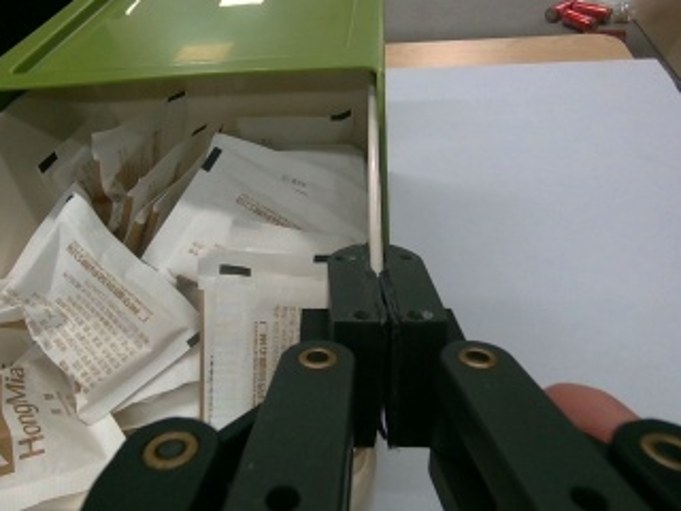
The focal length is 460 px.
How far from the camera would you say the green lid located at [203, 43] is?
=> Approx. 15.9cm.
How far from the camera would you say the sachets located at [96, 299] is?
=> Approx. 14.7cm.
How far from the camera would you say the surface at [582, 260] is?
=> Approx. 24.0cm.
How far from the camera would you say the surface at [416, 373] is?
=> Approx. 7.7cm.
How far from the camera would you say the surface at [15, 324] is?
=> Approx. 14.7cm.
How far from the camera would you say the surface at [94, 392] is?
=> Approx. 14.0cm.
